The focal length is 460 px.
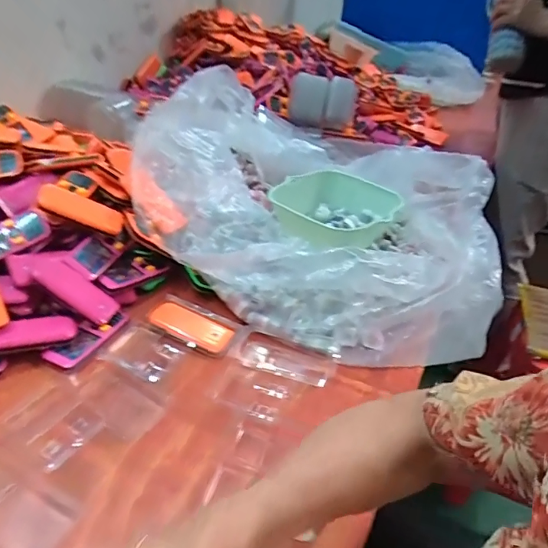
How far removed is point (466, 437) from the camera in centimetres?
29.6

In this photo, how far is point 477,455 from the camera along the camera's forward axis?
0.951 ft

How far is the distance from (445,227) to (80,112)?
838 millimetres

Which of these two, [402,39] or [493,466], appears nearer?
[493,466]

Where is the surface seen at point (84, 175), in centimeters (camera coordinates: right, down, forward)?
(-27.4, -14.2, 66.1)

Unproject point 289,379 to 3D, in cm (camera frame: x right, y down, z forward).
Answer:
(1.8, 12.3, 53.2)

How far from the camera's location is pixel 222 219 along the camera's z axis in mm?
642

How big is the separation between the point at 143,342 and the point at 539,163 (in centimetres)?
104.5

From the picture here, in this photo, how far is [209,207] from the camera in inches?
24.94

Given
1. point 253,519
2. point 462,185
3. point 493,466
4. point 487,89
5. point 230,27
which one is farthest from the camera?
point 487,89

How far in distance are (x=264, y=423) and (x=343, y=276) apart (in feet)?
0.65

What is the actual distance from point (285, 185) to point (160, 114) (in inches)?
8.69

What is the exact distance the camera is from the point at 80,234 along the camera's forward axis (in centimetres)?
61.3

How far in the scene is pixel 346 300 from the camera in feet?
1.91

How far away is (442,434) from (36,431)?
37.7 centimetres

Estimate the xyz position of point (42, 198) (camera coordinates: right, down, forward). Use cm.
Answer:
(-29.4, -9.6, 58.1)

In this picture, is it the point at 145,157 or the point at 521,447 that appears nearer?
the point at 521,447

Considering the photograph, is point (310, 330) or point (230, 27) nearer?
point (310, 330)

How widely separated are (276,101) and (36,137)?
0.49 m

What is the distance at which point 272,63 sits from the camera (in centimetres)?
126.7

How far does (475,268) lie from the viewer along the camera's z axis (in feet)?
1.95

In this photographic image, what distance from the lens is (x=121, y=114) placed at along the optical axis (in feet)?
2.88

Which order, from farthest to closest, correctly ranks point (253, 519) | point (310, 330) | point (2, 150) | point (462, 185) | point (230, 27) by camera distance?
1. point (230, 27)
2. point (462, 185)
3. point (2, 150)
4. point (310, 330)
5. point (253, 519)
